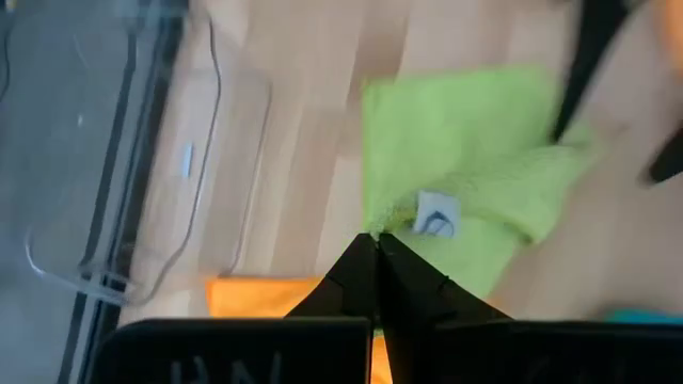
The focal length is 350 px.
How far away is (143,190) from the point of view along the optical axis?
420 mm

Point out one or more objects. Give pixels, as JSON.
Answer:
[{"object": "green towel", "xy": [381, 218]}]

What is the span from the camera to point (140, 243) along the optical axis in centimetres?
41.5

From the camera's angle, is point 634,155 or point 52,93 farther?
point 52,93

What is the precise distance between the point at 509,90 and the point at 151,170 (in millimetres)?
404

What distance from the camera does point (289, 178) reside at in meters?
0.356

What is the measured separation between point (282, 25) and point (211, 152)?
0.534ft

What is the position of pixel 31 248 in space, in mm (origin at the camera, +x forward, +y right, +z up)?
(470, -431, -72)

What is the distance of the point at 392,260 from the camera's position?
3.36 inches

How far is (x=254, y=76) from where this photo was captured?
0.386 meters

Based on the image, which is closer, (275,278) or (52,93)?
(275,278)

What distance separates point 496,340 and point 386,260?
49mm

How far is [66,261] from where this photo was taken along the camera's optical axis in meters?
0.439

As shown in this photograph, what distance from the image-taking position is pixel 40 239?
466mm

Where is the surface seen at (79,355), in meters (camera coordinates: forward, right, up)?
(0.408, -0.316, -0.191)

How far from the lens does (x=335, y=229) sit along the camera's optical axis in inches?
13.11

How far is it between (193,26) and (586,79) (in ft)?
1.422

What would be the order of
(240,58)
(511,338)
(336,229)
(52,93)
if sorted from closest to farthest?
(511,338) → (336,229) → (240,58) → (52,93)
